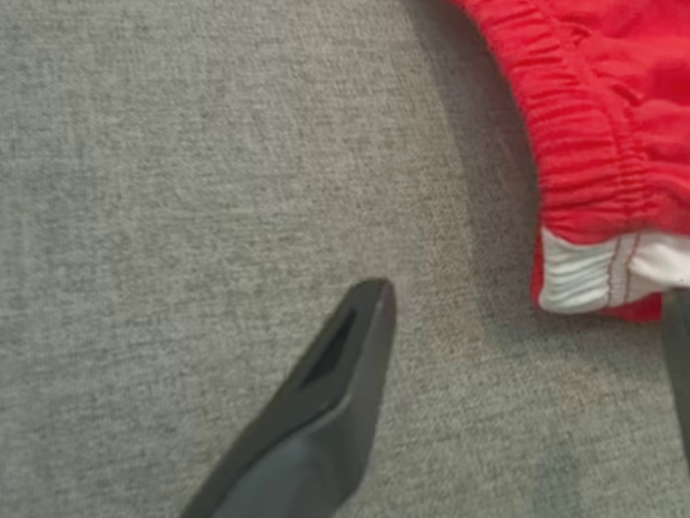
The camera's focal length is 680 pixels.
From where the picture was taken, the surface at (664, 106) is about 11.8 centimeters away.
From the lens, the surface at (139, 182) is about 13.7 centimeters away.
The distance from the camera to the surface at (247, 285) is 12.9 centimeters.
Measured from the camera, the surface at (190, 267) is 13.0 centimeters away.
In this image, the depth of the surface at (76, 309) is roughly 12.4 centimeters.
From where the picture was taken, the surface at (258, 302) is about 12.8 centimeters away.
A string stretched from the surface at (139, 182) to the surface at (68, 126) would measure 1.8 centimeters.
